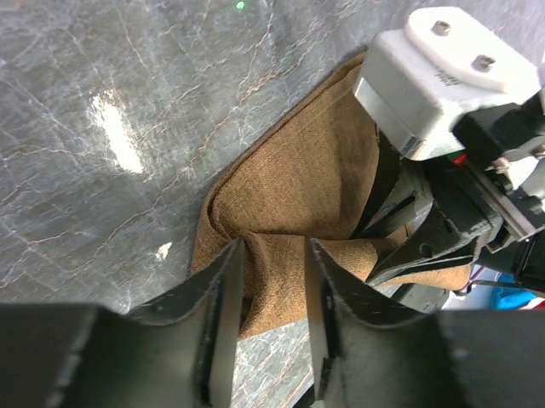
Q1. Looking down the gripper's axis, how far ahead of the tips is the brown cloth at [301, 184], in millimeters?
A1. 57

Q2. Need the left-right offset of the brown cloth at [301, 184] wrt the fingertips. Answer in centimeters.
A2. right 1.7

